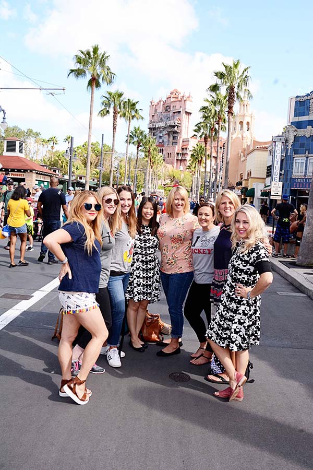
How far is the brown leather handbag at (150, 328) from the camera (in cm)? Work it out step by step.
Endpoints: (147, 310), (147, 343)
Physical size ≈ 40.6 cm
Apparent size = 343 − 310 = 33 px
Focal length ≈ 420 px
Depth = focal length × physical size ÷ apparent size = 420 × 40.6 ÷ 33 = 516.7 cm
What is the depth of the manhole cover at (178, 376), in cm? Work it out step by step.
Endpoints: (168, 377), (190, 377)
Physical size ≈ 21.8 cm
Apparent size = 190 − 168 = 22 px
Depth = focal length × physical size ÷ apparent size = 420 × 21.8 ÷ 22 = 416.2 cm
